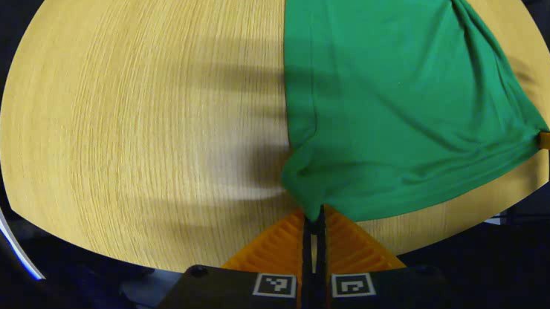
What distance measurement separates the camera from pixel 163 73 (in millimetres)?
180

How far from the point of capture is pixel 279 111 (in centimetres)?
18.6

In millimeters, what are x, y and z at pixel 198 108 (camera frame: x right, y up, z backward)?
(-63, 39, -182)

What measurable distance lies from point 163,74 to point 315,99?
0.134 meters

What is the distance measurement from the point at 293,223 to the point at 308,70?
0.139 m

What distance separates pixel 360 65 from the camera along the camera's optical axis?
0.625 ft

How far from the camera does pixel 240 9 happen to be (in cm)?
18.5

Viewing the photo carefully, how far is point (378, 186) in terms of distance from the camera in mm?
180

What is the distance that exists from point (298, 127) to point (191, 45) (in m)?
0.126

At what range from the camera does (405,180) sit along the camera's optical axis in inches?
7.11

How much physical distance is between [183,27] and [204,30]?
0.076 feet

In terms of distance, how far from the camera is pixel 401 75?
192mm

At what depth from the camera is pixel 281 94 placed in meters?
0.186

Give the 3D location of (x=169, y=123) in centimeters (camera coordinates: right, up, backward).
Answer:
(-8.7, 2.5, -18.0)

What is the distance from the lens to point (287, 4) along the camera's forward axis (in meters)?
0.188

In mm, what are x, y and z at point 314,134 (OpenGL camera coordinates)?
(31, 17, -185)

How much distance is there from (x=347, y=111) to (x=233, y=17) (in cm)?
14.5

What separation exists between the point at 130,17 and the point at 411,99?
0.307m
